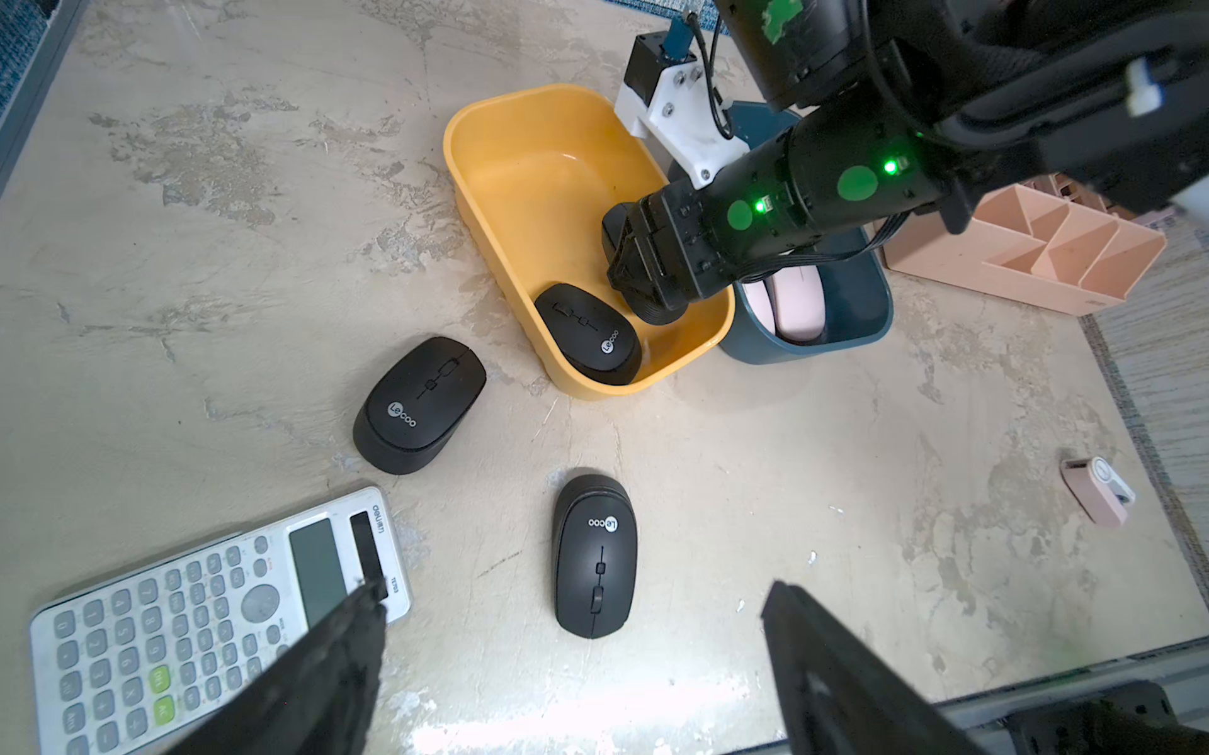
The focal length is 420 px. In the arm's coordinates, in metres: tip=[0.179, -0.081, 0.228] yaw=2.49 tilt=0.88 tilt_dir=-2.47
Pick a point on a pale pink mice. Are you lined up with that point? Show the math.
Pale pink mice: at (795, 307)
Spot straight below the gripper: (498, 566)
Gap right in the picture ≈ 0.254 m
Gap up in the picture ≈ 0.203 m
Picture right, in the arm's axes = (cos(yaw), sin(yaw)) = (cos(2.49), sin(2.49)) = (-0.795, 0.606)
Picture up, in the arm's axes = (-sin(yaw), cos(yaw)) = (-0.606, -0.795)
Move = gap right * picture right + gap up * picture up = 0.254 * (-0.795, 0.606) + 0.203 * (-0.606, -0.795) = (-0.325, -0.007) m
Target = tip + move = (0.179, -0.081) + (-0.325, -0.007) = (-0.146, -0.088) m
Distance to move = sqrt((-0.325)^2 + (-0.007)^2) = 0.325 m
Lined up (within 0.02 m)? 0.325 >= 0.02, so no
